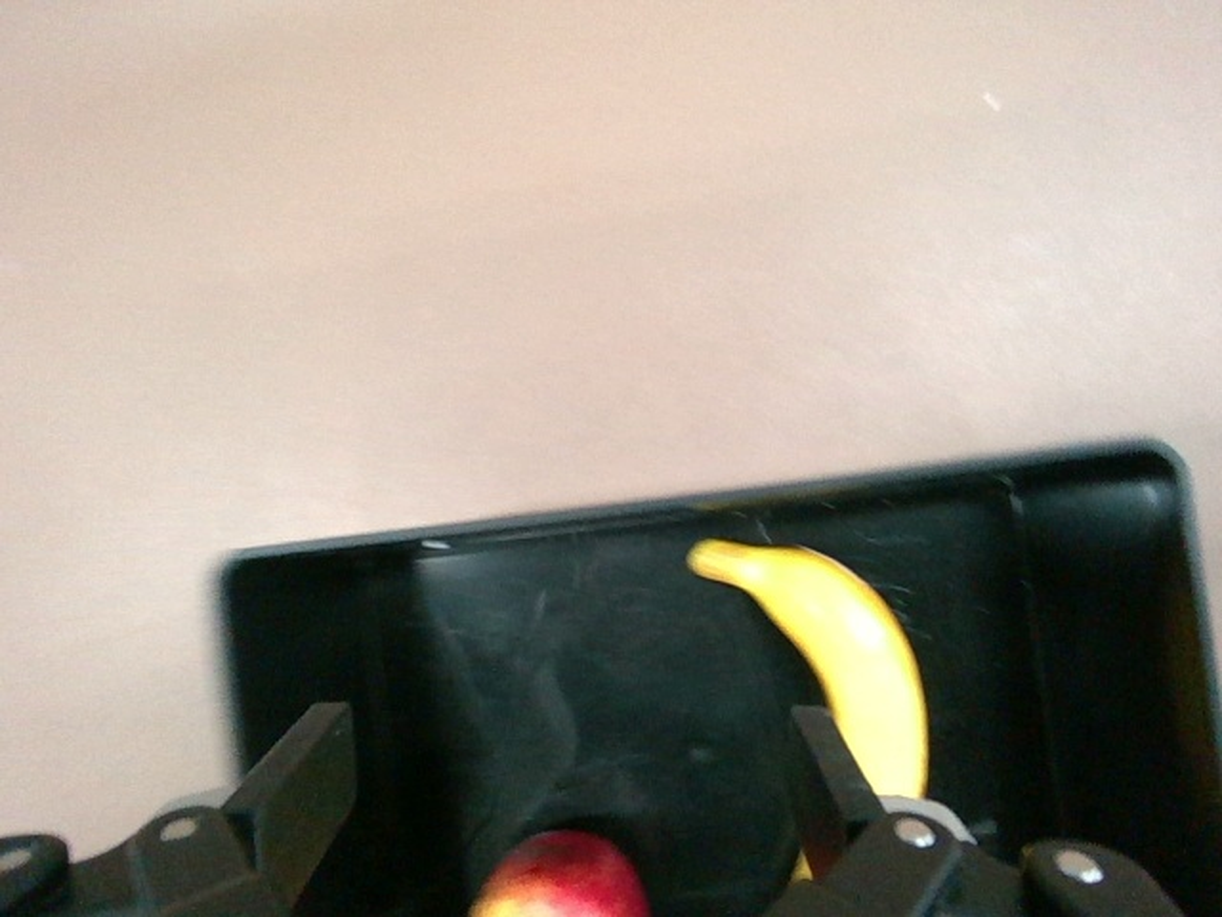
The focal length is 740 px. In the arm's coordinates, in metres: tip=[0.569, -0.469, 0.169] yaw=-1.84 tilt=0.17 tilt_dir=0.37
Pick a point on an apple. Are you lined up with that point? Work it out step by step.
Apple: at (562, 874)
Going straight down, the gripper lands at: (634, 623)
Gap right in the picture ≈ -0.026 m
Gap up in the picture ≈ -0.090 m
Picture right, in the arm's axes = (cos(yaw), sin(yaw)) = (cos(-1.84), sin(-1.84)) = (-0.266, -0.964)
Picture up, in the arm's axes = (-sin(yaw), cos(yaw)) = (0.964, -0.266)
Move = gap right * picture right + gap up * picture up = -0.026 * (-0.266, -0.964) + (-0.090) * (0.964, -0.266) = (-0.080, 0.049) m
New position = tip + move = (0.569, -0.469) + (-0.080, 0.049) = (0.489, -0.420) m
Length of the move = sqrt((-0.080)^2 + 0.049^2) = 0.094 m
Lined up (within 0.02 m)? 0.094 >= 0.02, so no
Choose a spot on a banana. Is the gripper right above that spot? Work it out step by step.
Banana: at (829, 612)
Going straight down, the gripper lands at: (634, 623)
Gap right in the picture ≈ 0.080 m
Gap up in the picture ≈ 0.010 m
Picture right, in the arm's axes = (cos(yaw), sin(yaw)) = (cos(-1.84), sin(-1.84)) = (-0.266, -0.964)
Picture up, in the arm's axes = (-sin(yaw), cos(yaw)) = (0.964, -0.266)
Move = gap right * picture right + gap up * picture up = 0.080 * (-0.266, -0.964) + 0.010 * (0.964, -0.266) = (-0.012, -0.080) m
New position = tip + move = (0.569, -0.469) + (-0.012, -0.080) = (0.557, -0.549) m
Length of the move = sqrt((-0.012)^2 + (-0.080)^2) = 0.081 m
Lined up (within 0.02 m)? 0.081 >= 0.02, so no
